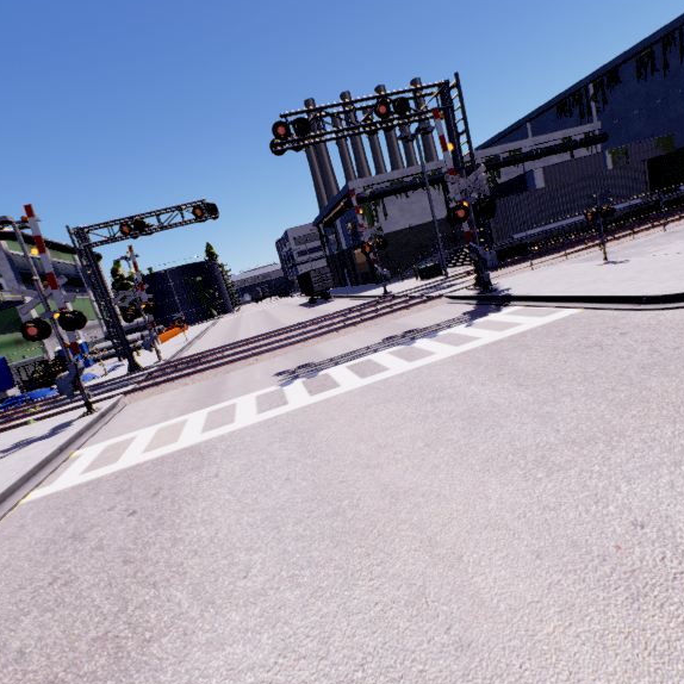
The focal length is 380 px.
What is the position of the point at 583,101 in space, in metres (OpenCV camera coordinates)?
(28.06, -27.98, 45.27)

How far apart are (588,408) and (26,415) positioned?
70.8 feet

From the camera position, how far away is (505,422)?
19.1 ft

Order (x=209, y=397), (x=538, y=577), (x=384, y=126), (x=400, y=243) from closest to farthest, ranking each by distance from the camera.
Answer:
(x=538, y=577) → (x=209, y=397) → (x=384, y=126) → (x=400, y=243)

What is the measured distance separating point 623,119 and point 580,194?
2661 centimetres

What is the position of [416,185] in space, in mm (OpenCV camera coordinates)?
(7597, -16095, 39491)

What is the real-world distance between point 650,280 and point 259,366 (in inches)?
518

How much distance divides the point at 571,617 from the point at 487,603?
580mm

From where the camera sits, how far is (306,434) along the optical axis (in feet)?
24.3

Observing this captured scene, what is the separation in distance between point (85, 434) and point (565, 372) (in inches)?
528

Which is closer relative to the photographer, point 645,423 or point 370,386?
point 645,423

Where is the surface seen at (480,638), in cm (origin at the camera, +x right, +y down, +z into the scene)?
(103, 220, 283)

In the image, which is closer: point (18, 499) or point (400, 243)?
point (18, 499)

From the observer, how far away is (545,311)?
38.3ft

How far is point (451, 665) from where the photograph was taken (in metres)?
2.69

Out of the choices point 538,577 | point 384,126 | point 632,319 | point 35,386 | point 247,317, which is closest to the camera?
point 538,577

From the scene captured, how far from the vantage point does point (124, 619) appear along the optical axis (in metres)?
3.93

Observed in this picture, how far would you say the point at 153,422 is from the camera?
11423mm

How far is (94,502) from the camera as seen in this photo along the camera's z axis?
22.8ft

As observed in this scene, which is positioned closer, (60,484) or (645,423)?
(645,423)

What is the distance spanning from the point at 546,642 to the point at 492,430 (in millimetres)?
3211

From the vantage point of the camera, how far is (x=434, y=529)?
4028 mm

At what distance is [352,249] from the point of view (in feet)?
156
